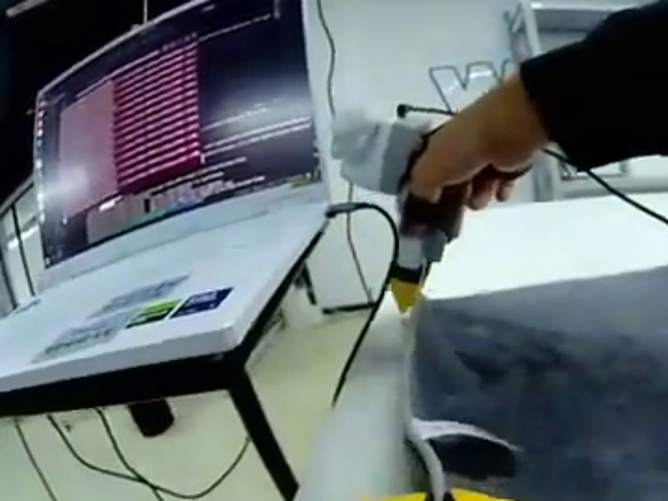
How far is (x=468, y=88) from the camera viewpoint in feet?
8.220

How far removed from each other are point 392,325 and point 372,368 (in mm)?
85

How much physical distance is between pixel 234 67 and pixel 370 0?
9.114ft

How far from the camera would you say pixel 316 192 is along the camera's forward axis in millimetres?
324

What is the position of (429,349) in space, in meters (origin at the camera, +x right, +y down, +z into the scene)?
(0.076, 0.080, 0.303)

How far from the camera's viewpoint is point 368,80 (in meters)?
2.621

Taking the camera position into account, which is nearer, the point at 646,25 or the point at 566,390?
the point at 646,25

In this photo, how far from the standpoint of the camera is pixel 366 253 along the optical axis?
9.191 ft

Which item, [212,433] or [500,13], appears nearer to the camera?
[212,433]

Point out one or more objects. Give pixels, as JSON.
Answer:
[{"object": "pale tag", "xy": [442, 429]}]

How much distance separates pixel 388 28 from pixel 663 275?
2759 millimetres

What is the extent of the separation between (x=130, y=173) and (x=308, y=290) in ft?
8.379

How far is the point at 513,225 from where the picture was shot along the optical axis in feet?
2.475

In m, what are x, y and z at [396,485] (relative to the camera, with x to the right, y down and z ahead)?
(0.026, 0.115, 0.168)

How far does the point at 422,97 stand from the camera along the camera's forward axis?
2.584 meters

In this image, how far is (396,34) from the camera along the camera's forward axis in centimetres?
253.8

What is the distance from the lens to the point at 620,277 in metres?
0.343
